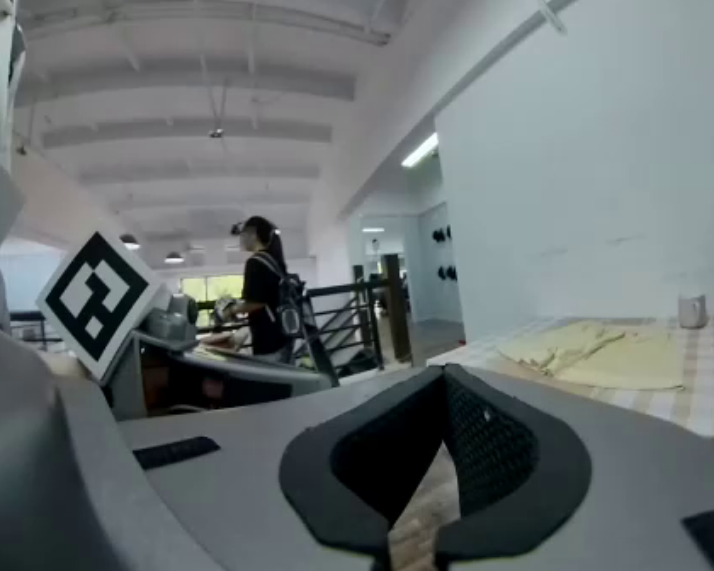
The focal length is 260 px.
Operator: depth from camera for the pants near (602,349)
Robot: 0.460 metres.
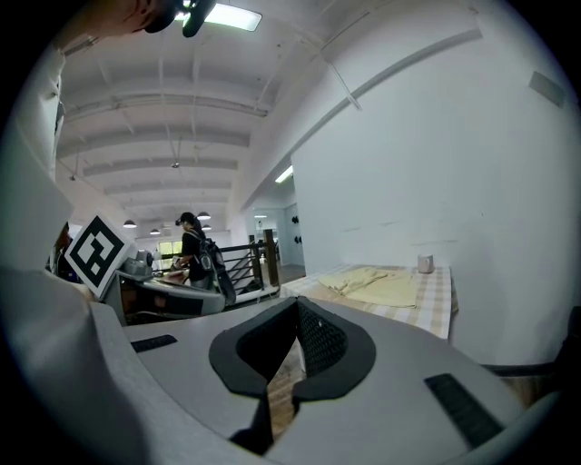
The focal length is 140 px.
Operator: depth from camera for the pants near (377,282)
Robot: 0.584 metres.
